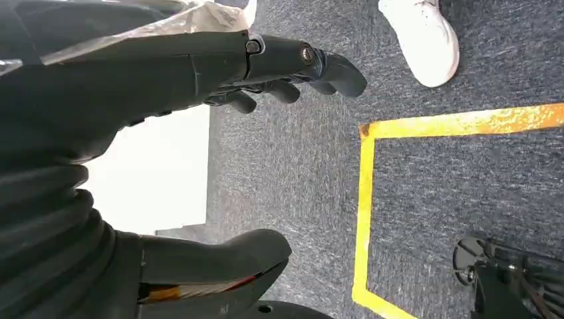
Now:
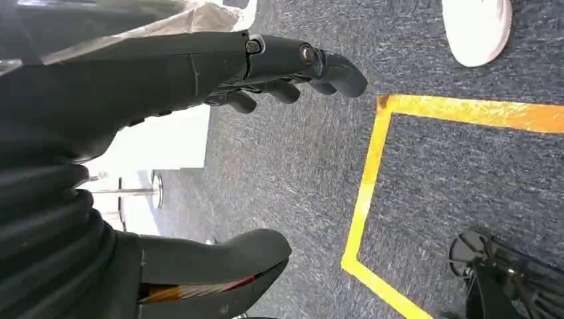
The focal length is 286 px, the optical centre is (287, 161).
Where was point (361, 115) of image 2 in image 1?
[348, 146]
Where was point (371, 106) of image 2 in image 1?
[355, 136]
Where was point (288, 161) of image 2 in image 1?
[286, 201]
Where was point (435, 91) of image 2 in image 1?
[409, 113]
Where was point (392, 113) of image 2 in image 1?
[375, 139]
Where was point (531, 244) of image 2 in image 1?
[526, 240]
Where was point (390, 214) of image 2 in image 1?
[390, 235]
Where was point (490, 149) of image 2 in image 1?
[467, 156]
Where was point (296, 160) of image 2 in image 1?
[294, 199]
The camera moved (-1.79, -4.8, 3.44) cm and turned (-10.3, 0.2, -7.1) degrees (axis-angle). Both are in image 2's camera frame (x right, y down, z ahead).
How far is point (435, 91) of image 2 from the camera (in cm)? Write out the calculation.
Match in image 1: (409, 113)
Lens distortion: small
Corrected for the turn = (409, 113) rotated by (10.3, -0.2, 7.1) degrees = (422, 75)
Disparity in y = 75 - 91 = -16 px
Pixels from centre = 75 - 161 = -86 px
Depth = (focal length × move down - pixels from centre × move ahead) / disparity = (286 × (-4.8) - (-86) × 3.44) / (-16) = (-1372.8 - (-295.84)) / (-16) = -1076.96 / (-16) = 67.3 cm
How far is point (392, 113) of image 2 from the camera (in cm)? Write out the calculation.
Match in image 1: (375, 139)
Lens distortion: small
Corrected for the turn = (375, 139) rotated by (10.3, -0.2, 7.1) degrees = (382, 98)
Disparity in y = 98 - 113 = -15 px
Pixels from centre = 98 - 161 = -63 px
Depth = (focal length × move down - pixels from centre × move ahead) / disparity = (286 × (-4.8) - (-63) × 3.44) / (-15) = (-1372.8 - (-216.72)) / (-15) = -1156.08 / (-15) = 77.1 cm
